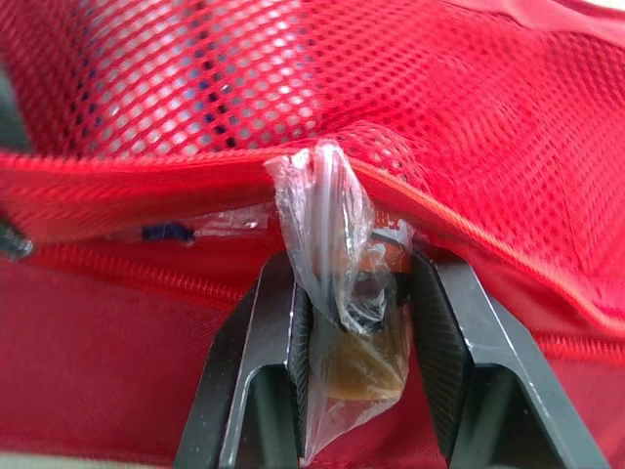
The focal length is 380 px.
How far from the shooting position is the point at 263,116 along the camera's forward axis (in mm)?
102

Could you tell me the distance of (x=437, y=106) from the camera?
0.13 metres

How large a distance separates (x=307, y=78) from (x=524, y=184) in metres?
0.08

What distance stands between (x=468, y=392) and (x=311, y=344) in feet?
0.11

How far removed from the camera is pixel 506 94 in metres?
0.14

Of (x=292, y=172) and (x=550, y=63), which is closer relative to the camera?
(x=292, y=172)

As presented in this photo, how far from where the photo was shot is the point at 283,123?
0.340 feet

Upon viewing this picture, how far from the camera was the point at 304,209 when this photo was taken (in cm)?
6.7

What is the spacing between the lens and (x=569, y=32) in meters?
0.15

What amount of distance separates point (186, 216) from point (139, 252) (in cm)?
2.4

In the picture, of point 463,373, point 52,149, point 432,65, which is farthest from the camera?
point 432,65

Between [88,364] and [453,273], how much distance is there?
0.300ft

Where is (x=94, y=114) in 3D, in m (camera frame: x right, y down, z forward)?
(-0.056, -0.029, 0.095)

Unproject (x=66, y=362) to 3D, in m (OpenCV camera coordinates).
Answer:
(-0.063, 0.034, 0.094)

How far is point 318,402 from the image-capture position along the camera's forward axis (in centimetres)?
8.5

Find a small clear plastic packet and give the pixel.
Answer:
(332,225)

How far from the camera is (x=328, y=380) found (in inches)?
3.28

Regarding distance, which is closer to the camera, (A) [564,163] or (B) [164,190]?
(B) [164,190]
